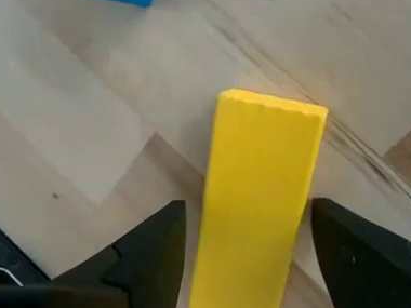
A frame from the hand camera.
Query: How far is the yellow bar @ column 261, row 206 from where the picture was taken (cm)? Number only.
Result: 9.6
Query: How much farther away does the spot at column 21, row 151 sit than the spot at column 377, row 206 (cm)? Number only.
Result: 3.9
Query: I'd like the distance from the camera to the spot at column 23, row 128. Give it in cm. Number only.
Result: 12.8
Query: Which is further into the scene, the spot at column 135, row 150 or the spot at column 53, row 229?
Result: spot at column 53, row 229
